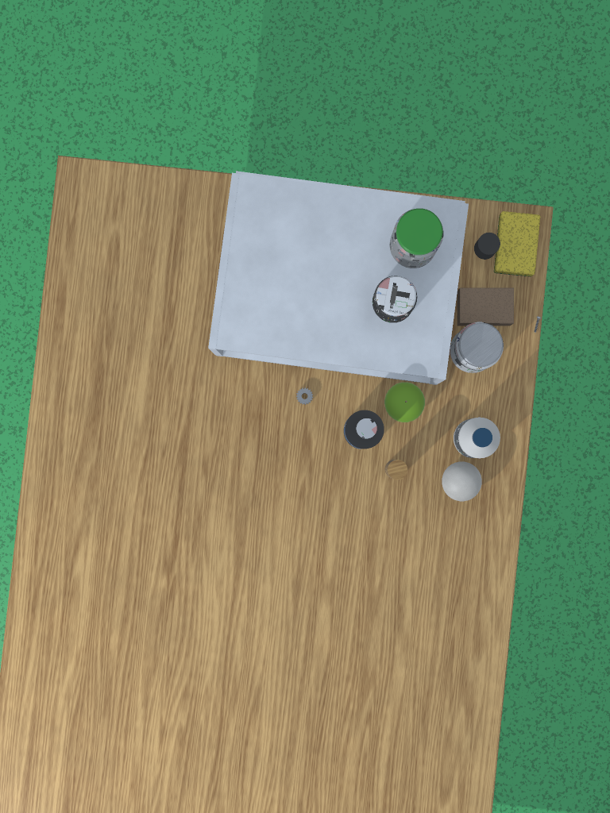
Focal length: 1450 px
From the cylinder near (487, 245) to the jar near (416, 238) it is 1 foot.
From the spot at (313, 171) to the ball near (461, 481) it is 3 feet.
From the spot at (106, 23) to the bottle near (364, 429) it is 4 feet.
